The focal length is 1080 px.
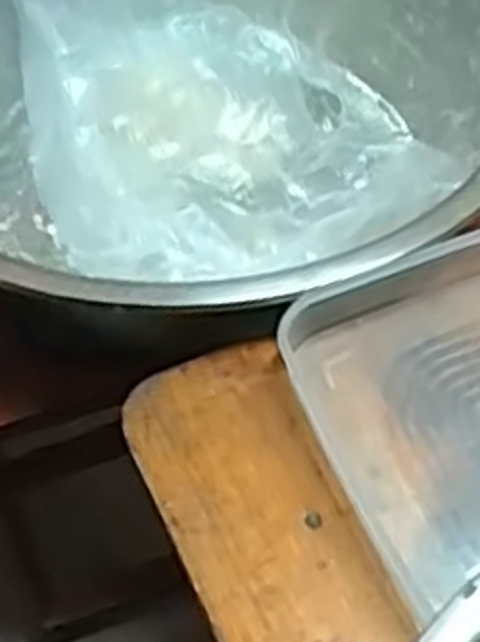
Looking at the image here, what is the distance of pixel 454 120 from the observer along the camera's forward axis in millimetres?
855

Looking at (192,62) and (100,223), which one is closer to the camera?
(100,223)

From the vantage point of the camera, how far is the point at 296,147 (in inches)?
32.17

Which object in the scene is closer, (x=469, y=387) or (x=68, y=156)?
(x=469, y=387)

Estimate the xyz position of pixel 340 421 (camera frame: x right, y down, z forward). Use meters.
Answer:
(0.056, 0.056, 0.600)

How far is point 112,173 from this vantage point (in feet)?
2.49

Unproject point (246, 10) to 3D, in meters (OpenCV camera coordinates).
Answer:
(0.005, -0.263, 0.944)

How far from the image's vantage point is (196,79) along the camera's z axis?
85.1 cm

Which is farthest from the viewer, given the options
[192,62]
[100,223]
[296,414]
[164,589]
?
[164,589]

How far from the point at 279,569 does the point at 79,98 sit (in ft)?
1.29

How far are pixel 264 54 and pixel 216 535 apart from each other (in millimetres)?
471

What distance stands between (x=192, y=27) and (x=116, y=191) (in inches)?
8.63

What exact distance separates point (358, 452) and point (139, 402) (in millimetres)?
128

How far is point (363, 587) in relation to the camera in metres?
0.55

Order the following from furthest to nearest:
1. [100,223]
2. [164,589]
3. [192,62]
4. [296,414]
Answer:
1. [164,589]
2. [192,62]
3. [100,223]
4. [296,414]

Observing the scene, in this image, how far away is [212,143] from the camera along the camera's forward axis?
31.71 inches

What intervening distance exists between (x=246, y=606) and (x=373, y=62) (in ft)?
1.92

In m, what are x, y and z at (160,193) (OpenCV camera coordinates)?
(-0.056, -0.088, 0.761)

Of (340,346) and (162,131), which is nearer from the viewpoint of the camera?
(340,346)

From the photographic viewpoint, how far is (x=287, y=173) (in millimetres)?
817

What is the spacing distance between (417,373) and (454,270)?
82 millimetres

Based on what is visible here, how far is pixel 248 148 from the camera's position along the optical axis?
0.82 meters

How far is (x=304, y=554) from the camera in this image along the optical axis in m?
0.56
